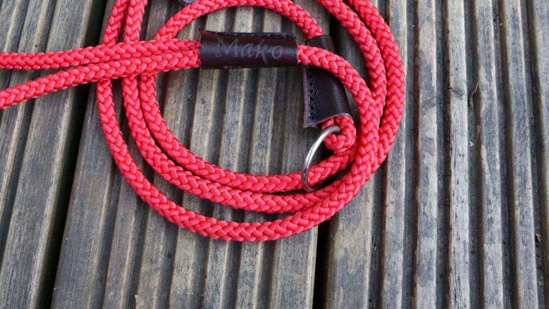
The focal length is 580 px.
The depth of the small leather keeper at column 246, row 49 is 311 mm.
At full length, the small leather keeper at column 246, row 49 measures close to 52 mm.
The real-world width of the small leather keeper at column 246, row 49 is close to 18 mm.
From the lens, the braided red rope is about 319 mm away.
